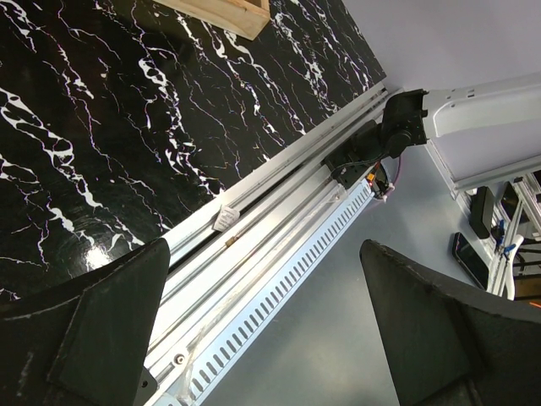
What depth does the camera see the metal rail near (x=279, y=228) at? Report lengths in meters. 0.483 m
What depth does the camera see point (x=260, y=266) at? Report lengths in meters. 0.445 m
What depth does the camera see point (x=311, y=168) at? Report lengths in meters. 0.559 m
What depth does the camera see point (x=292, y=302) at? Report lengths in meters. 0.459 m
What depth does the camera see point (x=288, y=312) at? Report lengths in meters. 0.451 m
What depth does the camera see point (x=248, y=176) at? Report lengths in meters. 0.478 m
